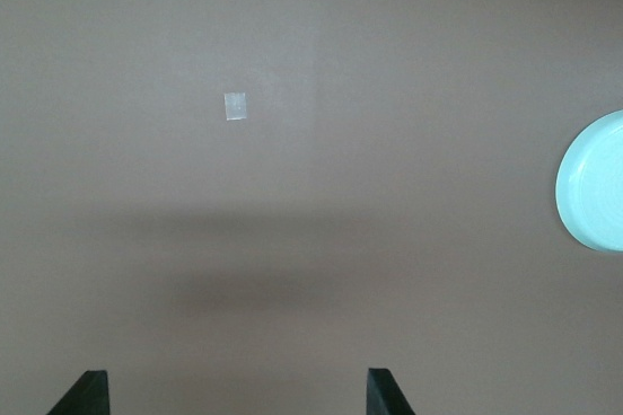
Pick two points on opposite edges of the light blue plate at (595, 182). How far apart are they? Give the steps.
Actual size ≈ 15.3 cm
Edge pixels: (589, 125), (589, 247)
Size in pixels = 247 − 125 = 122 px
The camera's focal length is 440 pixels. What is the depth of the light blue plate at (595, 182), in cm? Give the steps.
Distance = focal length × actual size / size in pixels = 440 × 15.3 / 122 = 55.2 cm
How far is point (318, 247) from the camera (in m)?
0.543
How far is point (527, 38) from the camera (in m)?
0.508
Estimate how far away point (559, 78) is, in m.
0.518
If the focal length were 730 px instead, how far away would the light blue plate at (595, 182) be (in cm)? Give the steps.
Distance = focal length × actual size / size in pixels = 730 × 15.3 / 122 = 91.5 cm
